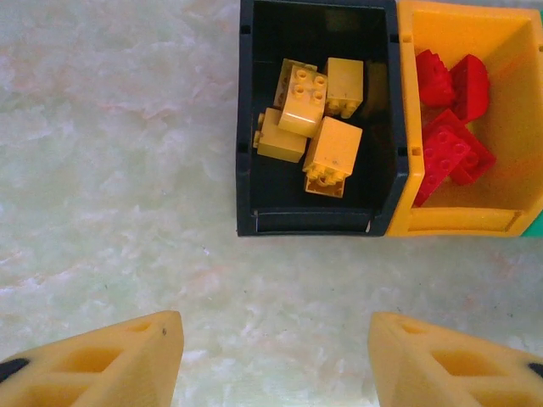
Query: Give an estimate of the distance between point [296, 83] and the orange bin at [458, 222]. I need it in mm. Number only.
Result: 174
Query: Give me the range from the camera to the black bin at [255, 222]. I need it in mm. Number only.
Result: 253
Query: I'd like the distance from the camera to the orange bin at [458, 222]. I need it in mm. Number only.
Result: 271
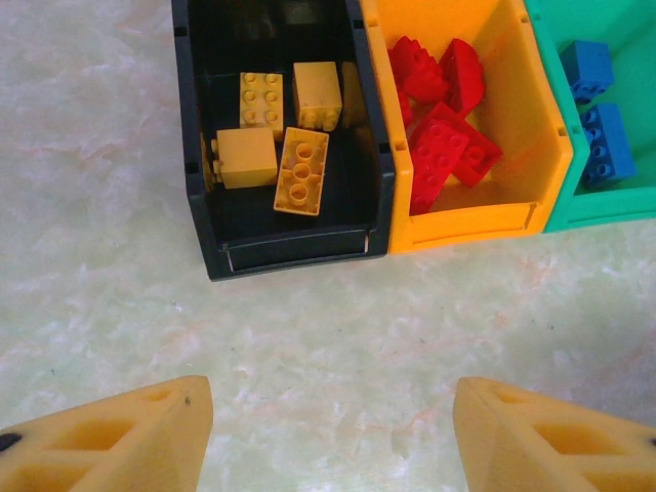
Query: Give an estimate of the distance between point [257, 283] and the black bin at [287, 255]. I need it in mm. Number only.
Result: 43
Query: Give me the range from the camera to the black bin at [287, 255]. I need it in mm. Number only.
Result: 263
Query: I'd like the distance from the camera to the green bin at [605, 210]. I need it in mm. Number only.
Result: 303
